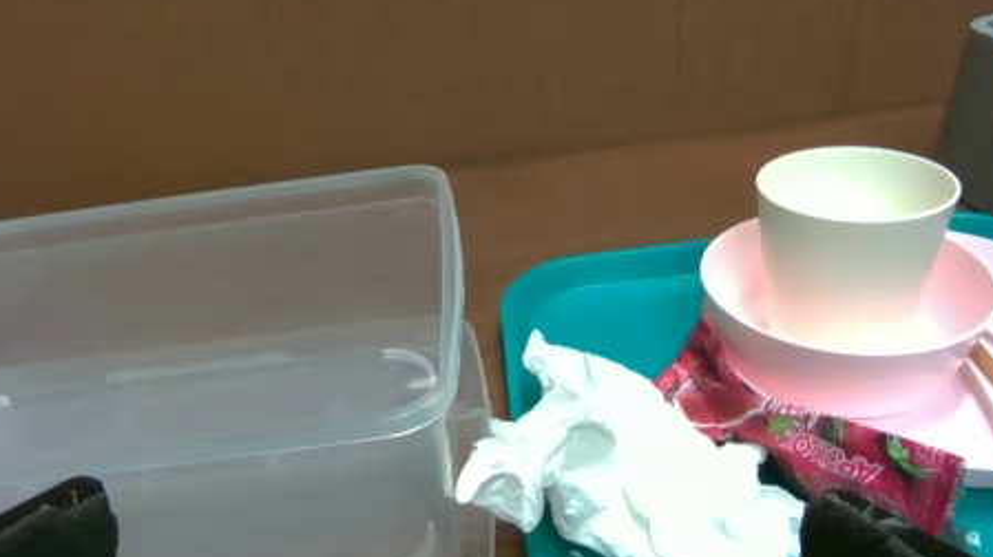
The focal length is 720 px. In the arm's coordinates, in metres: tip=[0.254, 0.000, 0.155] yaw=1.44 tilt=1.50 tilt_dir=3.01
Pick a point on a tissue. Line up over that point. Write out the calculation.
Tissue: pixel (640, 487)
Going straight down, the gripper lands: below the image
Offset right in the image ≈ 0.051 m
Offset up in the image ≈ 0.119 m
Image right, in the arm's axes = (cos(yaw), sin(yaw)) = (cos(1.44), sin(1.44)) = (0.130, 0.991)
Image up, in the arm's axes = (-sin(yaw), cos(yaw)) = (-0.991, 0.130)
Move = offset right × image right + offset up × image up = 0.051 × (0.130, 0.991) + 0.119 × (-0.991, 0.130) = (-0.111, 0.066) m
New position = tip + move = (0.254, 0.000) + (-0.111, 0.066) = (0.143, 0.066) m
Distance to move = √((-0.111)² + 0.066²) = 0.129 m
Lined up before moving (within 0.02 m)? 0.129 ≥ 0.02, so no
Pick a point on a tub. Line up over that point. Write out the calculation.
Tub: pixel (127, 394)
Going straight down, the gripper lands: below the image
Offset right in the image ≈ -0.201 m
Offset up in the image ≈ 0.236 m
Image right, in the arm's axes = (cos(yaw), sin(yaw)) = (cos(1.44), sin(1.44)) = (0.130, 0.991)
Image up, in the arm's axes = (-sin(yaw), cos(yaw)) = (-0.991, 0.130)
Move = offset right × image right + offset up × image up = -0.201 × (0.130, 0.991) + 0.236 × (-0.991, 0.130) = (-0.260, -0.169) m
New position = tip + move = (0.254, 0.000) + (-0.260, -0.169) = (-0.006, -0.169) m
Distance to move = √((-0.260)² + (-0.169)²) = 0.310 m
Lined up before moving (within 0.02 m)? 0.310 ≥ 0.02, so no
